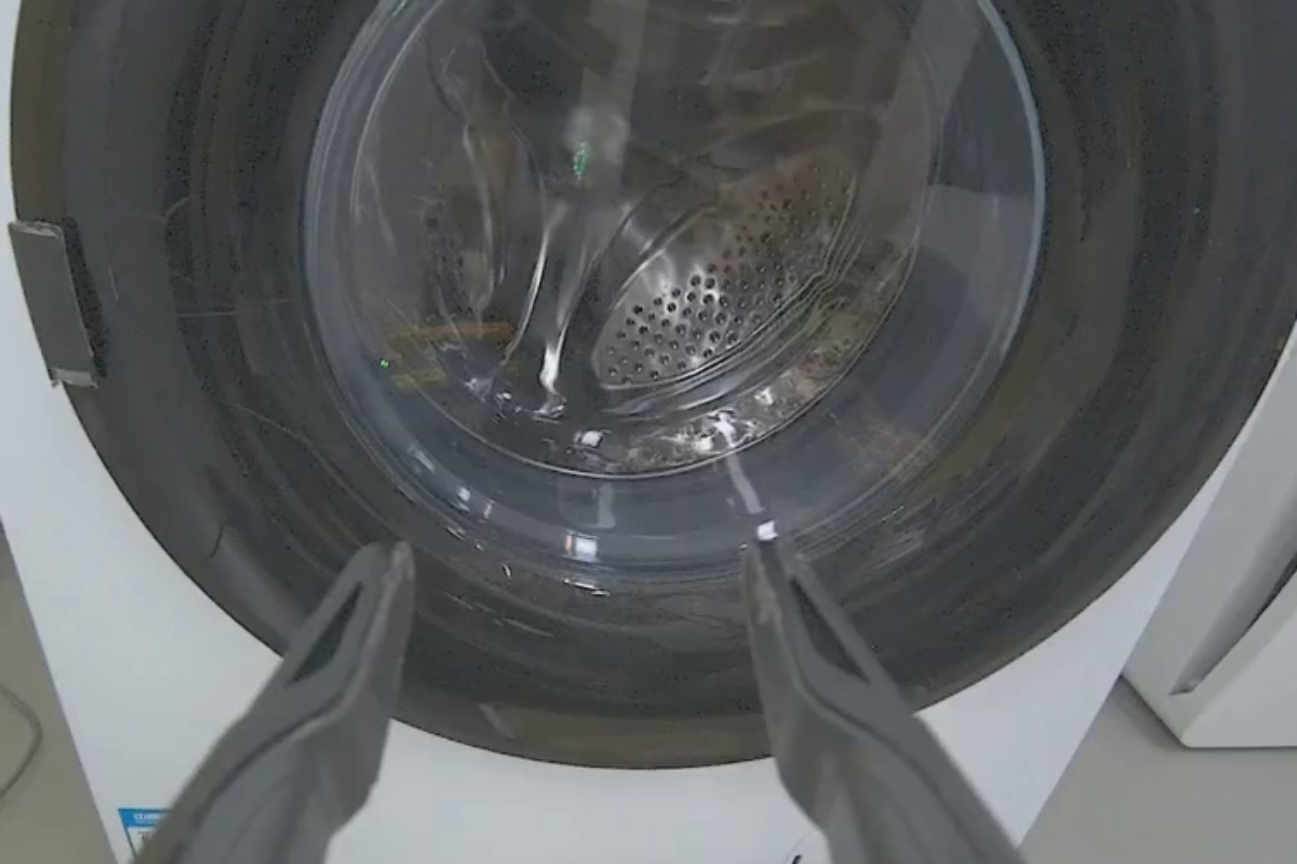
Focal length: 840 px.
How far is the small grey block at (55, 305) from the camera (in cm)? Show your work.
True span ≈ 6.2 cm
Edge pixels: (38, 221), (72, 388)
Apparent span = √((72 − 38)² + (388 − 221)²) = 170 px
Depth = focal length × true span / apparent span = 840 × 6.2 / 170 = 30.6 cm
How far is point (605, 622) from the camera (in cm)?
42.1
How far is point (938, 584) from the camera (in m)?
0.406
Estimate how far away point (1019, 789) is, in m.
0.548
